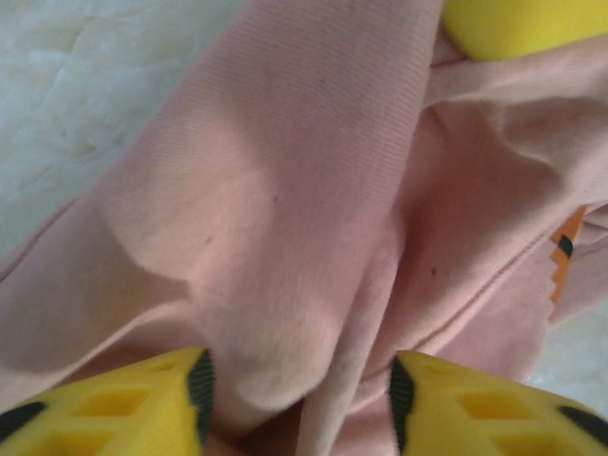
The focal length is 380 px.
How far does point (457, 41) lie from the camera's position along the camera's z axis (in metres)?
0.064

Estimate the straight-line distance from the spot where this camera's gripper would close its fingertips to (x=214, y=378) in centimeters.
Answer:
2.5

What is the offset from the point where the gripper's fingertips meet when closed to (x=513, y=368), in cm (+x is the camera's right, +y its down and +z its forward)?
(10.5, 3.3, 8.7)

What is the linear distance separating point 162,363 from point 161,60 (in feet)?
0.743

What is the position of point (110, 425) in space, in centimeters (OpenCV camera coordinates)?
(-3.0, 3.1, 6.0)

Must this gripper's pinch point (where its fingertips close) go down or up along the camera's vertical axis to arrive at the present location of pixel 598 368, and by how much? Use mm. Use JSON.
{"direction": "down", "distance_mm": 42}

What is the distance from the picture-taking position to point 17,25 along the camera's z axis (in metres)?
0.249

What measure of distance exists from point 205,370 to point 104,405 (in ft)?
0.077

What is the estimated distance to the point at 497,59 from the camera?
63mm

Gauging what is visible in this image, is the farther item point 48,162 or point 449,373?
point 48,162

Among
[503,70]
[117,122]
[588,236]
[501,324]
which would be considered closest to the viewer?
[503,70]

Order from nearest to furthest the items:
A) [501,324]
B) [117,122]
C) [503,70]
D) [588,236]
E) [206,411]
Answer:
1. [503,70]
2. [206,411]
3. [501,324]
4. [588,236]
5. [117,122]

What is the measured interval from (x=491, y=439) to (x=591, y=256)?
0.214 metres

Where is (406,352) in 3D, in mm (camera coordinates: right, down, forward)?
(25, 28, 86)

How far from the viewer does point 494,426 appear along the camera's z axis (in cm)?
6.0

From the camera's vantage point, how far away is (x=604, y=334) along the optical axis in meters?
0.211

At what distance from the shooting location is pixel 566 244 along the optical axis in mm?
174

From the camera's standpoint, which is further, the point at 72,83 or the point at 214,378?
the point at 72,83

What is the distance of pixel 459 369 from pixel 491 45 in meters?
0.062

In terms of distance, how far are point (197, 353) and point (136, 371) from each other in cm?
1.4

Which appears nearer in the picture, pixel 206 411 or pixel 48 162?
pixel 206 411

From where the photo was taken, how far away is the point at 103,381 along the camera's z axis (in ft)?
0.239

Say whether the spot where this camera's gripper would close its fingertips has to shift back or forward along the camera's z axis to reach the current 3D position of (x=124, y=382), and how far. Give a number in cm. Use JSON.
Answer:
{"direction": "back", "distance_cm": 2.1}

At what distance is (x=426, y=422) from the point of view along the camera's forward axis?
2.76 inches

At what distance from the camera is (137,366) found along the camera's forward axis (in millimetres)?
79

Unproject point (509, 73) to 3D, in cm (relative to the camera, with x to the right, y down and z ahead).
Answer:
(3.9, -2.9, 6.8)

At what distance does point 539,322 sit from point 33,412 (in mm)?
203
